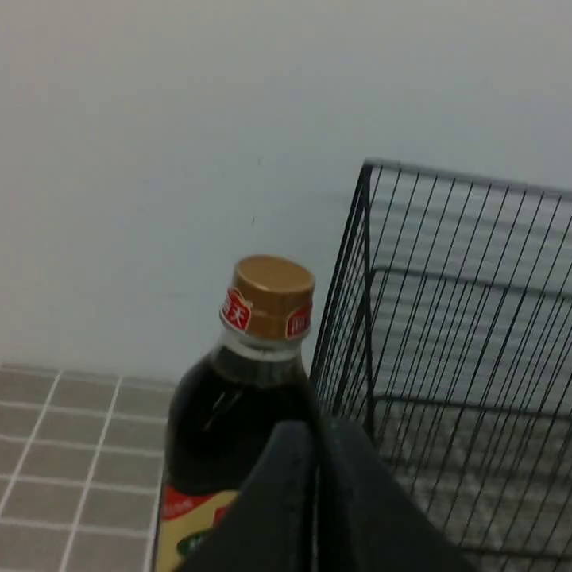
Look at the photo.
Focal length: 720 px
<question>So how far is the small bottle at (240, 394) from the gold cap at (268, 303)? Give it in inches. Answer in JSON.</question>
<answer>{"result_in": 1.7}</answer>
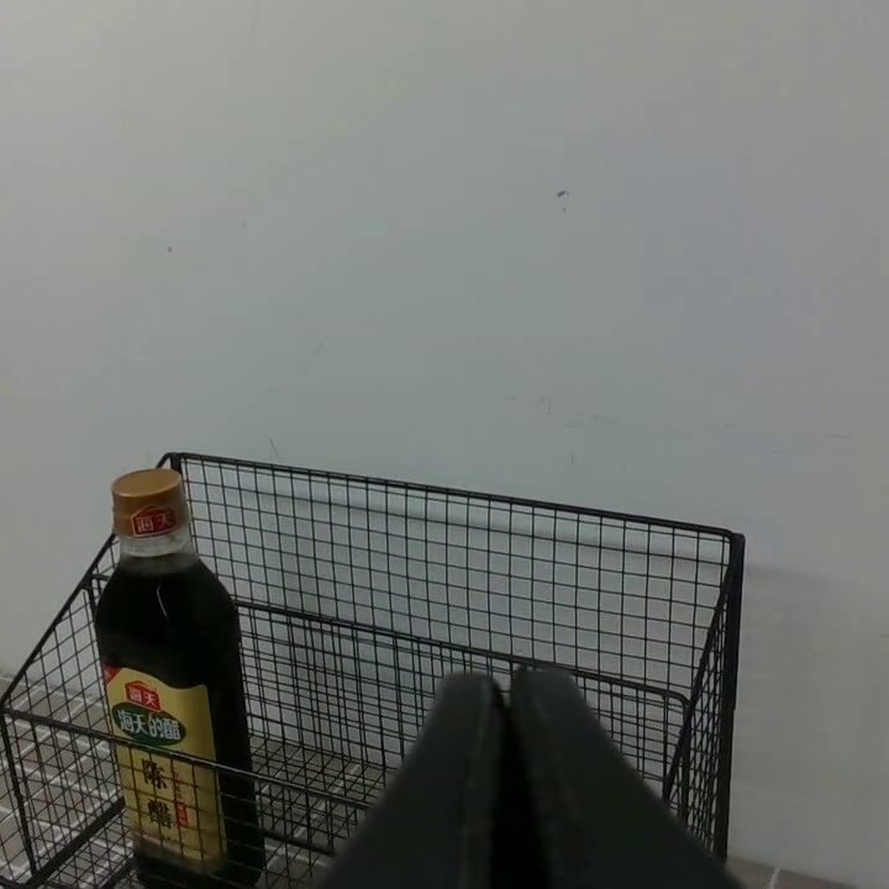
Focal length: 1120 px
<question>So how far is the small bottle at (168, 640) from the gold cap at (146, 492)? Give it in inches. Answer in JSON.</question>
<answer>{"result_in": 3.0}</answer>
